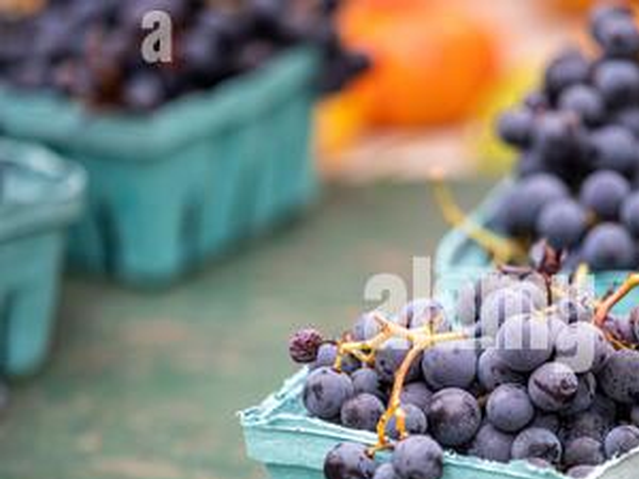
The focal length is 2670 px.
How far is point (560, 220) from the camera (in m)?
1.133
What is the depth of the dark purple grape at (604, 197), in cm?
113.8
